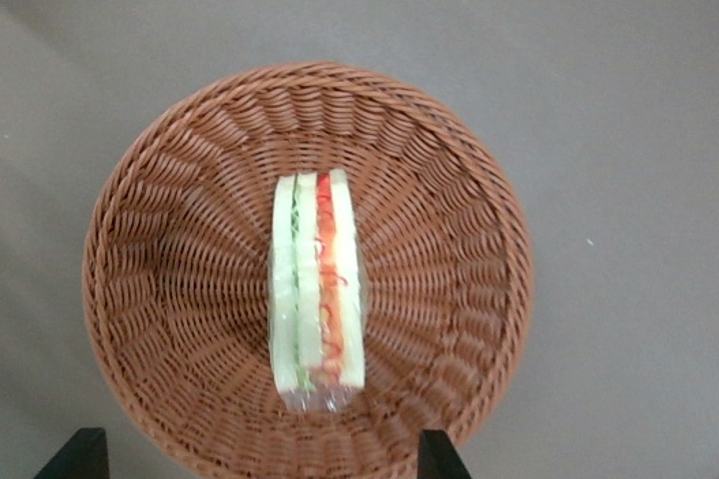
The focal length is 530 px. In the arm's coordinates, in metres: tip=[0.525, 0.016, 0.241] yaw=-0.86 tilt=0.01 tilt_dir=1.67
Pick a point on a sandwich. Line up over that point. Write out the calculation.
Sandwich: at (315, 291)
Spot straight below the gripper: (286, 323)
Gap right in the picture: about 0.017 m
Gap up in the picture: about 0.017 m
Picture right, in the arm's axes = (cos(yaw), sin(yaw)) = (cos(-0.86), sin(-0.86)) = (0.652, -0.758)
Picture up, in the arm's axes = (-sin(yaw), cos(yaw)) = (0.758, 0.652)
Move = gap right * picture right + gap up * picture up = 0.017 * (0.652, -0.758) + 0.017 * (0.758, 0.652) = (0.024, -0.002) m
Goal = tip + move = (0.525, 0.016) + (0.024, -0.002) = (0.549, 0.014) m
Distance to move = sqrt(0.024^2 + (-0.002)^2) = 0.024 m
Lined up to begin with (within 0.02 m)? 0.024 >= 0.02, so no
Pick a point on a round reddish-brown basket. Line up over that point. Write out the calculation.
Round reddish-brown basket: at (175, 208)
Spot straight below the gripper: (286, 323)
Gap right in the picture: about -0.082 m
Gap up in the picture: about 0.061 m
Picture right, in the arm's axes = (cos(yaw), sin(yaw)) = (cos(-0.86), sin(-0.86)) = (0.652, -0.758)
Picture up, in the arm's axes = (-sin(yaw), cos(yaw)) = (0.758, 0.652)
Move = gap right * picture right + gap up * picture up = -0.082 * (0.652, -0.758) + 0.061 * (0.758, 0.652) = (-0.007, 0.102) m
Goal = tip + move = (0.525, 0.016) + (-0.007, 0.102) = (0.518, 0.118) m
Distance to move = sqrt((-0.007)^2 + 0.102^2) = 0.102 m
Lined up to begin with (within 0.02 m)? 0.102 >= 0.02, so no
